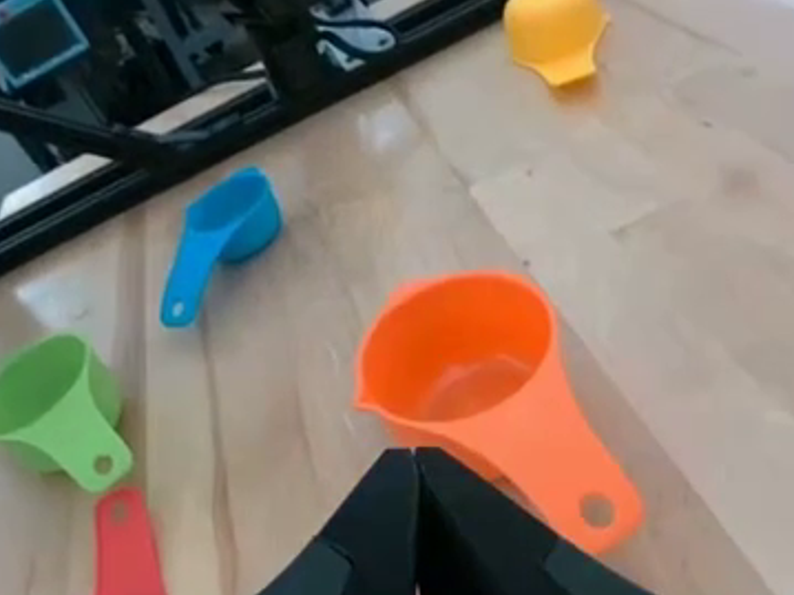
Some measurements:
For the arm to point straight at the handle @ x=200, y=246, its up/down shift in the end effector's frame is 4.3 centimeters down.
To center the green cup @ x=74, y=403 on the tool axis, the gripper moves 15.1 centimeters to the left and 10.2 centimeters down.
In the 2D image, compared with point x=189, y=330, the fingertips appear lower.
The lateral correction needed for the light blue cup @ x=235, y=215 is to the left.
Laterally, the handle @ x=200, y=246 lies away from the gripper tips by 10.2 centimeters to the left.
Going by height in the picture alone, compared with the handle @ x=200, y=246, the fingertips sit lower.
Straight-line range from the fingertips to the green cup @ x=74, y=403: 30.9 centimeters.
